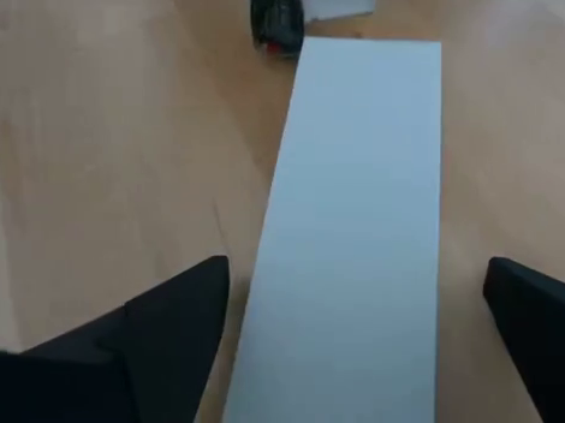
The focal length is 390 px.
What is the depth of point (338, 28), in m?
0.161
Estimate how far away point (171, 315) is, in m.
0.074
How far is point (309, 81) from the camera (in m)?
0.145
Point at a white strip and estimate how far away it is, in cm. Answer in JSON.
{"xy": [334, 363], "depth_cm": 10.0}
